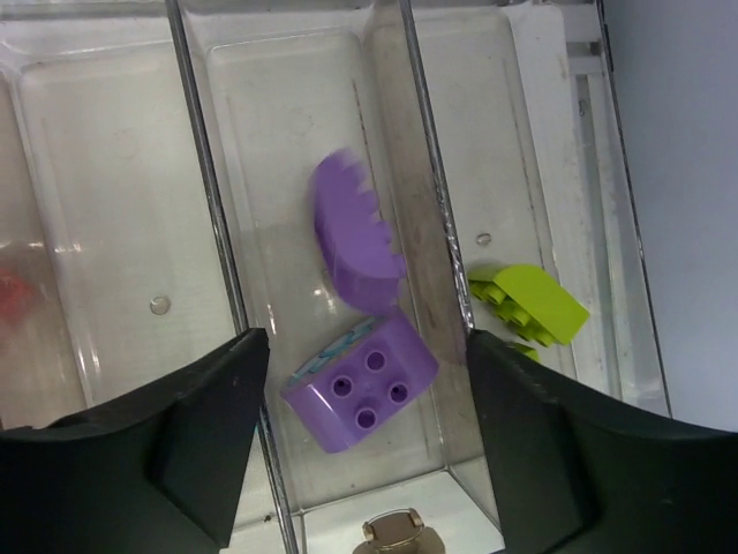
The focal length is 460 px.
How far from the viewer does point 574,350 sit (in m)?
0.24

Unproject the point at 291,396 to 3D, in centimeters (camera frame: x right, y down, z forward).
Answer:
(-2.9, 4.8, 18.1)

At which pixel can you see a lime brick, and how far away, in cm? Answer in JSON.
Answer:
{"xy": [528, 302], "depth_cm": 19.9}

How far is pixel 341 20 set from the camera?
0.21 metres

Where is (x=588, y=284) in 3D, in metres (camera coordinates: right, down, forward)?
(0.120, 0.005, 0.243)

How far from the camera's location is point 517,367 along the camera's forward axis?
106mm

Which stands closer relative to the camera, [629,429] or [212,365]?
[629,429]

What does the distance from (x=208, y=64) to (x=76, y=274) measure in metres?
0.11

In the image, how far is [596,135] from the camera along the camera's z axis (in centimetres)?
25.7

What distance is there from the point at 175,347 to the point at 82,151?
0.09 metres

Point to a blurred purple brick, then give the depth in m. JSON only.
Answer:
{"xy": [358, 231], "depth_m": 0.186}

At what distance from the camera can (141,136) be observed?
7.83 inches

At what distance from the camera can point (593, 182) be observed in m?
0.26

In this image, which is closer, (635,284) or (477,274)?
(477,274)

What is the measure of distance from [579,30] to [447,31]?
3.28 inches

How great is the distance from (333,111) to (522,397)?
0.16 meters

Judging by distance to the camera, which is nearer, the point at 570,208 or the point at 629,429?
the point at 629,429

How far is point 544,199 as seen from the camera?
235 millimetres

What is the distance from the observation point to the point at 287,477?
21.3cm
